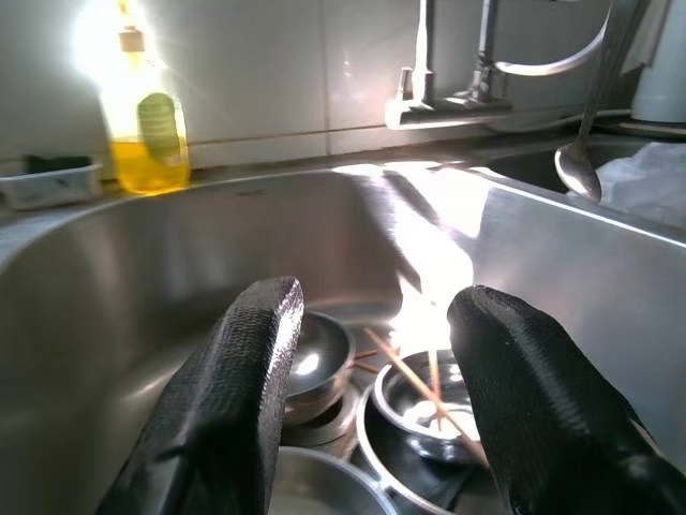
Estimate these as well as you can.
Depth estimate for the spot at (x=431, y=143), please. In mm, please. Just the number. 633
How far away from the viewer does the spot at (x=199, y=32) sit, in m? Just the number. 0.473
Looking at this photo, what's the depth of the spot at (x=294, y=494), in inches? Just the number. 11.6
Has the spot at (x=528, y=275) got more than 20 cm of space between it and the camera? yes
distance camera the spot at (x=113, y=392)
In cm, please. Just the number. 39.3
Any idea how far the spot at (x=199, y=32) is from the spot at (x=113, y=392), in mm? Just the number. 381
